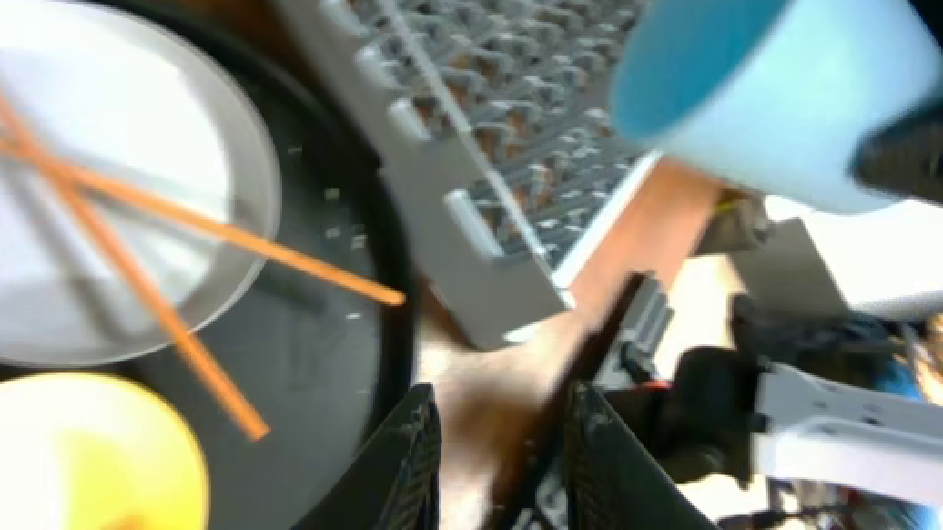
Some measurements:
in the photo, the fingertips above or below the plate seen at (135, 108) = below
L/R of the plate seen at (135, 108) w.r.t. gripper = left
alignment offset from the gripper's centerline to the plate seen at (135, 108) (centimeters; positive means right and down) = (-21.0, 2.5)
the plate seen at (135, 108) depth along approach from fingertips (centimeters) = 25.0
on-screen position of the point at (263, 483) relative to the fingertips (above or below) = below
